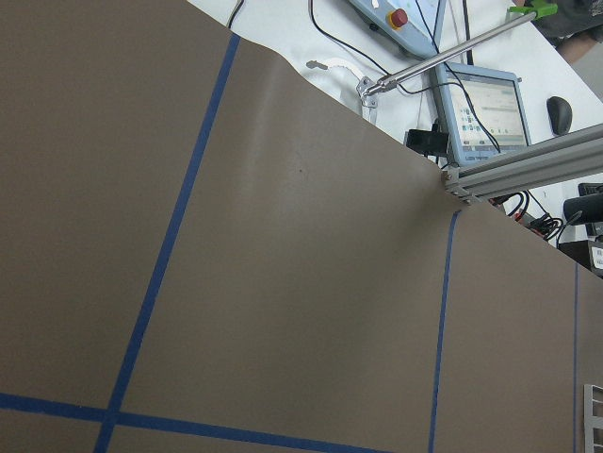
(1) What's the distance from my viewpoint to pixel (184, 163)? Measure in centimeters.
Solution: 42.4
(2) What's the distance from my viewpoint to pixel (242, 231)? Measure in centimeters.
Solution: 45.0
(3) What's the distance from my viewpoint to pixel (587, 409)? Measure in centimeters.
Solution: 80.9
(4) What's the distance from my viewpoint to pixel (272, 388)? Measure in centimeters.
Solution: 44.1
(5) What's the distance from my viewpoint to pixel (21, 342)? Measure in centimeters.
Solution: 32.6
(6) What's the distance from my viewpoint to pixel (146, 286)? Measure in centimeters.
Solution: 38.5
